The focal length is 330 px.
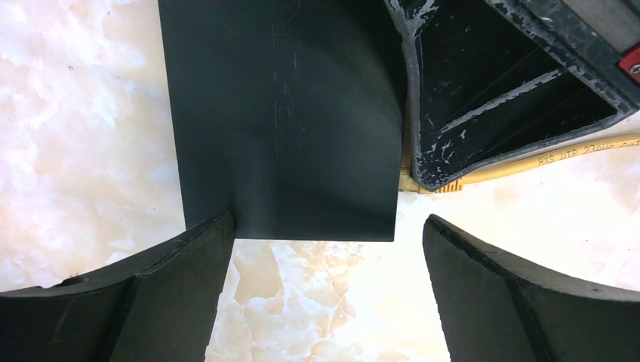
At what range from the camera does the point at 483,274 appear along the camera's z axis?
0.089 m

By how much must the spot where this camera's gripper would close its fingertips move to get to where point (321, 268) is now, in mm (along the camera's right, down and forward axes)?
(-2, 31, 39)

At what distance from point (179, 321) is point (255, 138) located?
7.5cm

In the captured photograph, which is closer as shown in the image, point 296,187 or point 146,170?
point 296,187

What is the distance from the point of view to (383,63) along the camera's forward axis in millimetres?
130

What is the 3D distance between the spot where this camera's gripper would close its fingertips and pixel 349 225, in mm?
11

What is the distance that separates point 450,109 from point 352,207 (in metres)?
0.058

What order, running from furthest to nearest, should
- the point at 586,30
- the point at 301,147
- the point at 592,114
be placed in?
the point at 301,147 → the point at 592,114 → the point at 586,30

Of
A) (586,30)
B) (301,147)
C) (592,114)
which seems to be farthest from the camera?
(301,147)

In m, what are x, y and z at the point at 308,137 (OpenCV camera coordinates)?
(-0.007, -0.018, 0.139)

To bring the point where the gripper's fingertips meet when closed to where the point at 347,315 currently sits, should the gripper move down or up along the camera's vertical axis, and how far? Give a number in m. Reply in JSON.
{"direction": "down", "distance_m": 0.063}

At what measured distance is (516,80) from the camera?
99mm

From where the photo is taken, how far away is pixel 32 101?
0.162 meters

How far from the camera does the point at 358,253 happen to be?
0.607 feet

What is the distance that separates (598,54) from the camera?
0.075m

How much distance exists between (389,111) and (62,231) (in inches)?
7.59

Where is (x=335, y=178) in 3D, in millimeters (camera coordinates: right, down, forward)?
(4, -1, 144)

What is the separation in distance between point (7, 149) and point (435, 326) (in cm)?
26.0

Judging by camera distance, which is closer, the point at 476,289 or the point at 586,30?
the point at 586,30

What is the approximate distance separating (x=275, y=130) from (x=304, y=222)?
43 millimetres

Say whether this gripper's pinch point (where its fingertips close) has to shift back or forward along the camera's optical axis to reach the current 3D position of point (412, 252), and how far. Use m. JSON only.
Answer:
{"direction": "forward", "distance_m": 0.035}

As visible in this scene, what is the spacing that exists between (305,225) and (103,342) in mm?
93

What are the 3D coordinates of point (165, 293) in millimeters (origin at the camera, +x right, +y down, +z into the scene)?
(-44, 31, 90)

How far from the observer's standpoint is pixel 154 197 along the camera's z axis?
17.7 cm

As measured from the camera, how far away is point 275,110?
0.445 ft

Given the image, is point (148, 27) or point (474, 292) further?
point (148, 27)

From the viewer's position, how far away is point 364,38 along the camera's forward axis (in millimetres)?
127
